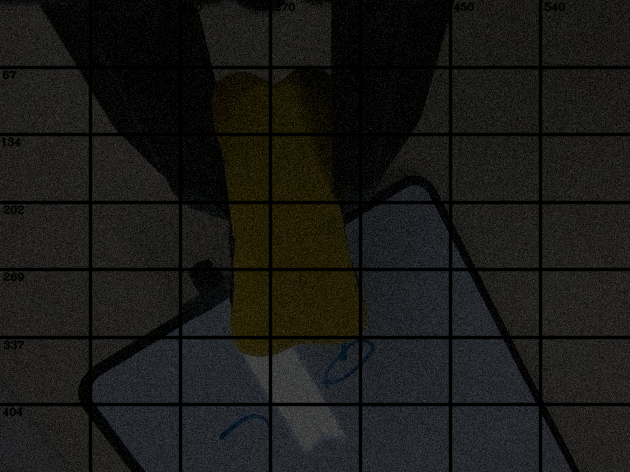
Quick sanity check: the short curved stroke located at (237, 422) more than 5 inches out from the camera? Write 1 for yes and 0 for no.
1

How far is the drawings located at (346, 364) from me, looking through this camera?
Around 7.7 inches.

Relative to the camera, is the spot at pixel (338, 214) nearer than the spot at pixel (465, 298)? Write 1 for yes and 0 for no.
1

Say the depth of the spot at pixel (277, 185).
Around 3.4 inches.

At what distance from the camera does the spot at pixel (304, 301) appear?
Around 3.8 inches.

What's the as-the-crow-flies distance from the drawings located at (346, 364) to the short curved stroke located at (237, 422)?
Around 2.3 inches.

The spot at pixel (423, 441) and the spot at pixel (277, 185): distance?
Around 7.2 inches.

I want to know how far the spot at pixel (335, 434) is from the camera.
Around 7.7 inches.

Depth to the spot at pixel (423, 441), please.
Around 8.1 inches.

